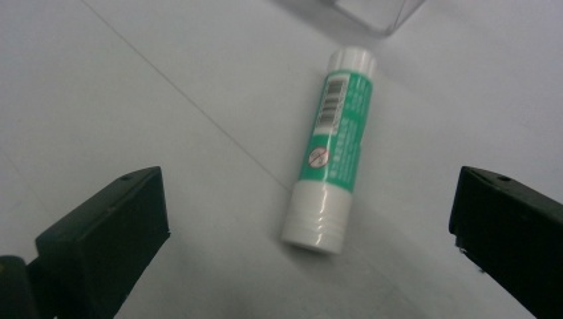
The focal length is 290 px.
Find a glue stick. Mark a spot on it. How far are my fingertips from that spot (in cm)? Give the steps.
Where the fingertips would meet: at (303, 176), depth ≈ 11.2 cm
Glue stick: at (314, 231), depth ≈ 11.9 cm
Ahead = object depth - fingertip depth = 11.9 - 11.2 = 0.7 cm
Right of the fingertips ≈ 0.5 cm
Down from the fingertips ≈ 2.3 cm
Straight-line distance = sqrt(ahead^2 + right^2 + down^2) = sqrt(0.7^2 + 0.5^2 + 2.3^2) = 2.5 cm
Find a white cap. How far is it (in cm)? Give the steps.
Location: (352, 57)
Edge pixels: (331, 56), (374, 65)
Size in pixels = sqrt((374 - 331)^2 + (65 - 56)^2) = 44 px
Actual size ≈ 2.2 cm
Depth = focal length * actual size / size in pixels = 290 * 2.2 / 44 = 14.5 cm
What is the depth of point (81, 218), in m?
0.062
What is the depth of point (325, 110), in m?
0.132
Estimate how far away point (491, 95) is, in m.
0.155
